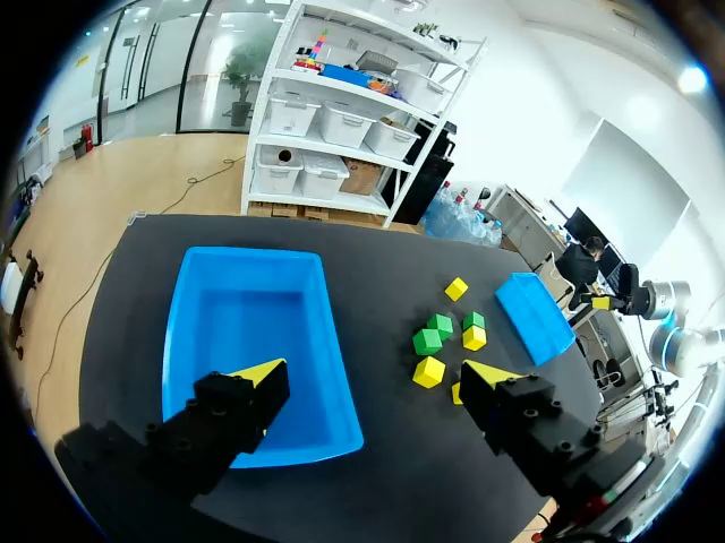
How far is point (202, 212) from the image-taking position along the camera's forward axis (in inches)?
49.57

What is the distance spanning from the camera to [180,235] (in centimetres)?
29.7

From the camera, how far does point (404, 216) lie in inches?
80.61

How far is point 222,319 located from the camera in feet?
0.83

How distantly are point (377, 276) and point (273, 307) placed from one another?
7.55 inches

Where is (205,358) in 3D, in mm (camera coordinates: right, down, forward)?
(-193, 94, 213)

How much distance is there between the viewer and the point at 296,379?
0.811ft

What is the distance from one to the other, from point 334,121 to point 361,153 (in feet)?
0.90

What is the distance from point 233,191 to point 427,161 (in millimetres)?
1496

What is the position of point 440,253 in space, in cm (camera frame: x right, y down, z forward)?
(16.0, -5.4, 55.5)

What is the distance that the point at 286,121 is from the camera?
1089 millimetres

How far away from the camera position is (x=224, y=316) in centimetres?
25.7

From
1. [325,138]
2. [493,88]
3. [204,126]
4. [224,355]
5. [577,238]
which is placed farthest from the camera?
[204,126]

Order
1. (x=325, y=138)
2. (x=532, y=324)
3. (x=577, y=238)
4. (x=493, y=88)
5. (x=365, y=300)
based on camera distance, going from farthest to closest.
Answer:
(x=577, y=238) > (x=493, y=88) > (x=325, y=138) > (x=532, y=324) > (x=365, y=300)

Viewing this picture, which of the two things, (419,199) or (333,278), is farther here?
(419,199)

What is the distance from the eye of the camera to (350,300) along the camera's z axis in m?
0.36

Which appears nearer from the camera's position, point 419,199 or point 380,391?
point 380,391

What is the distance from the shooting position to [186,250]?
0.29m

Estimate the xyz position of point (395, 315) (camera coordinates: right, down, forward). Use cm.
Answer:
(3.6, 6.1, 37.7)

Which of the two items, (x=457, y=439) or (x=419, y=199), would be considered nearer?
(x=457, y=439)

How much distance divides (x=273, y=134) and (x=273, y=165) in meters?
0.20

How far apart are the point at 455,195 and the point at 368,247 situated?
193.9 centimetres

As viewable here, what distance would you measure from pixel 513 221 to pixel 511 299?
2877mm
